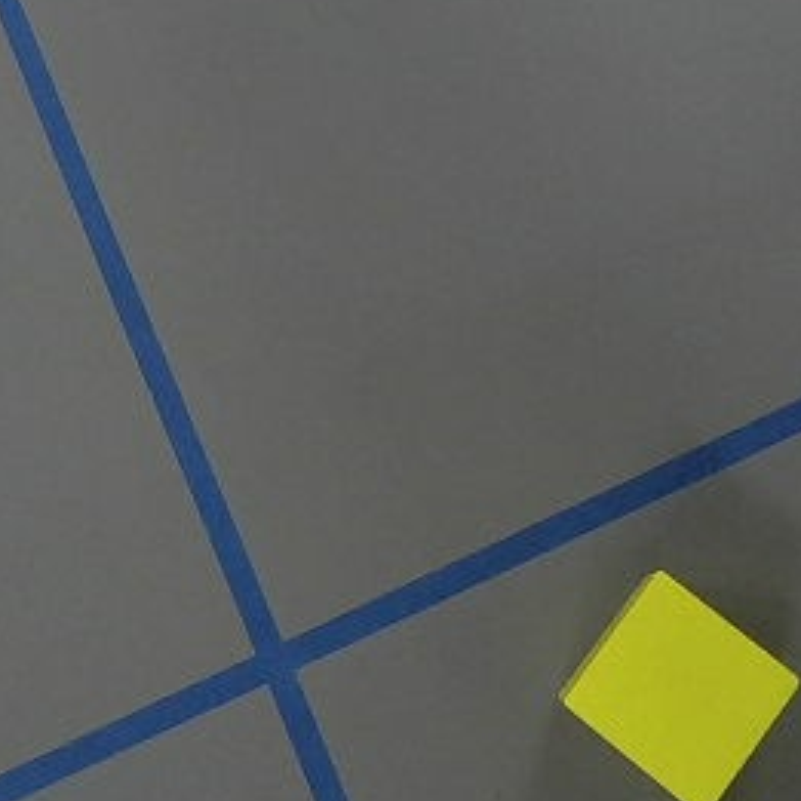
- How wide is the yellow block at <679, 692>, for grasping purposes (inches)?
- 2.1in
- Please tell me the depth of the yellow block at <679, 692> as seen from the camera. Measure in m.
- 0.422m
